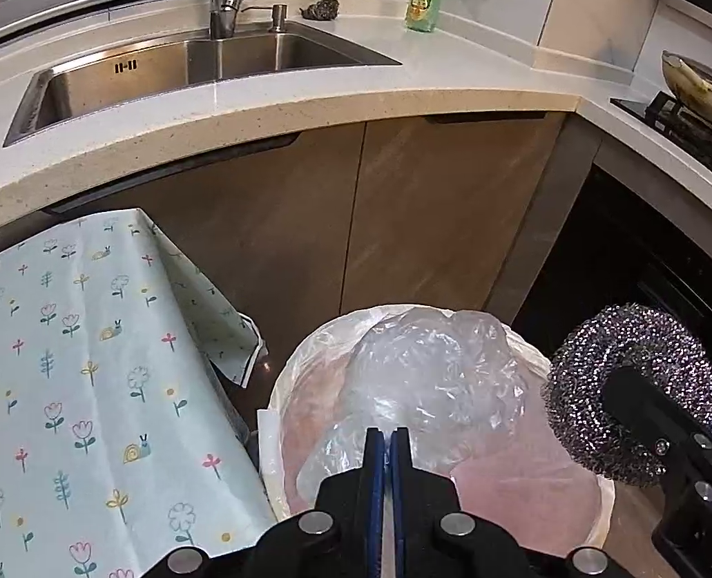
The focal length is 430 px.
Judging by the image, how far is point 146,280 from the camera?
313 mm

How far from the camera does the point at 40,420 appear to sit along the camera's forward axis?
215 mm

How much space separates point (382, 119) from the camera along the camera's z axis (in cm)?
54.0

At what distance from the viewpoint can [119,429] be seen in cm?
22.2

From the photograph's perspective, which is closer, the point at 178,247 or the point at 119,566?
the point at 119,566

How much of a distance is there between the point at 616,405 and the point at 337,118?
0.45 metres

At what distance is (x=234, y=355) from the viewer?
0.58 m

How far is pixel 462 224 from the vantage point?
32.80 inches

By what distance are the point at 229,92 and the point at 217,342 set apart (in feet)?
1.05

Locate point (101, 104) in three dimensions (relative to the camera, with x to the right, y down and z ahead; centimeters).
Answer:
(-51.2, -37.8, 68.4)

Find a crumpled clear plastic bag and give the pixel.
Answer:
[435, 378]

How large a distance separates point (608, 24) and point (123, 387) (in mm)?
1244

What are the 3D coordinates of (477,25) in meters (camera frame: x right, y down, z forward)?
(0.275, -0.643, 0.852)

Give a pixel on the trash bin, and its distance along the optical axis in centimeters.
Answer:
(583, 520), 24.2 centimeters

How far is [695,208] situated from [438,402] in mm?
780

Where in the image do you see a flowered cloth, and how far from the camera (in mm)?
(62, 364), 247 mm

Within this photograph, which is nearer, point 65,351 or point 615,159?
point 65,351

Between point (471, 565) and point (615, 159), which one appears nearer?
point (471, 565)

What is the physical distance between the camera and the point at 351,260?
714 millimetres

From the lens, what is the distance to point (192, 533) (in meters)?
0.19
